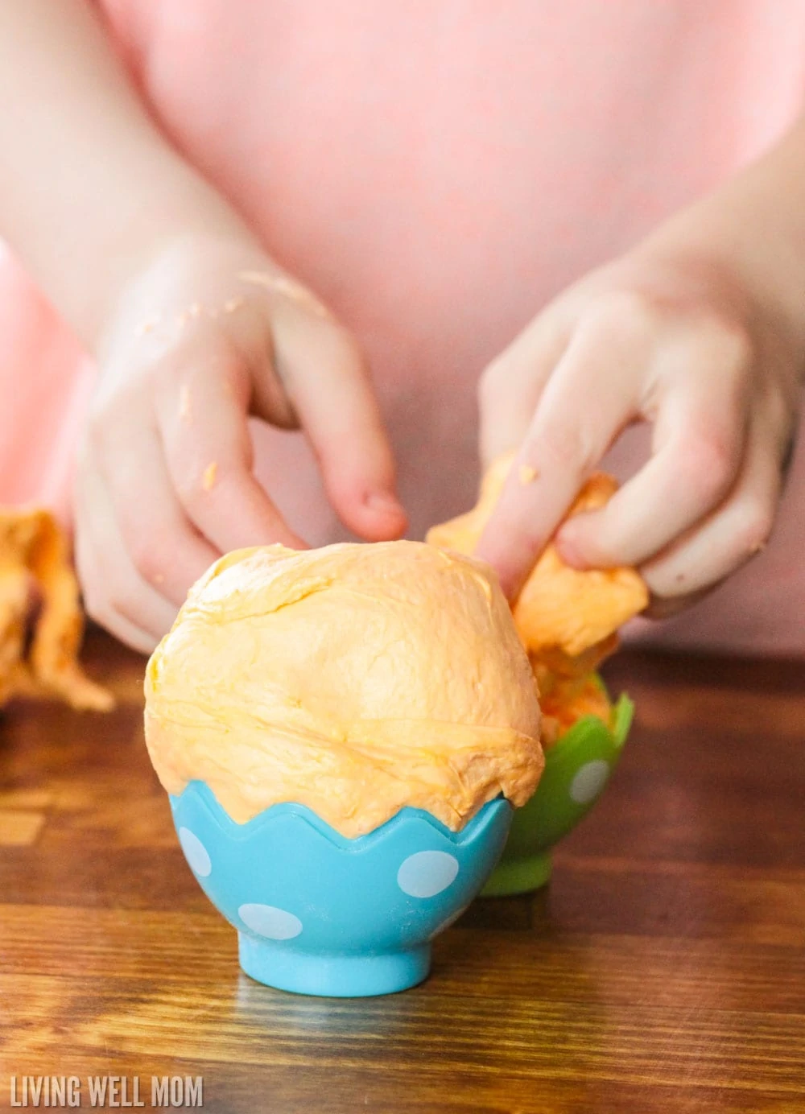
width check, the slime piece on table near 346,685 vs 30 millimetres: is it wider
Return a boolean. True
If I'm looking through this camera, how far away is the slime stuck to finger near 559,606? Approximately 422 millimetres
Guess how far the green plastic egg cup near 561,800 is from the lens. Approximately 401 millimetres
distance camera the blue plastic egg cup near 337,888 Approximately 350 millimetres
